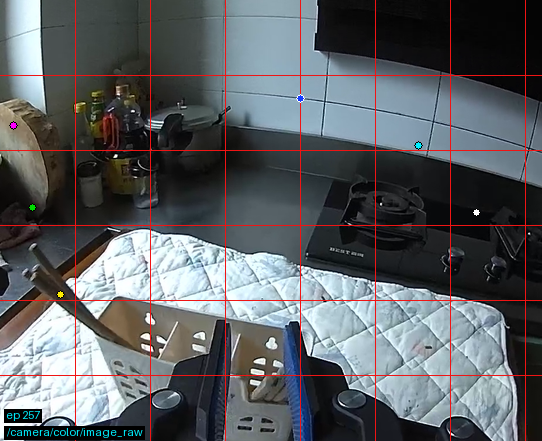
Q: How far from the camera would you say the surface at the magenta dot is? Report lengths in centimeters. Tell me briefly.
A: Depth: 64.9 centimetres.
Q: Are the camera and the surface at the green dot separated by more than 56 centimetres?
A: Yes
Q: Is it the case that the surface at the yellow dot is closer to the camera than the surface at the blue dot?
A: Yes
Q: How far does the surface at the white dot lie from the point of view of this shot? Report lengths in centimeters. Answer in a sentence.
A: That's 97.3 centimetres.
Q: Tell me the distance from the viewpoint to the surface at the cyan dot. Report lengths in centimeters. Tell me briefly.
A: Depth: 100.0 centimetres.
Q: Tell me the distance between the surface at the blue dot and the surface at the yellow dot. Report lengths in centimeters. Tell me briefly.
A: About 95.0 centimetres, straight-line.
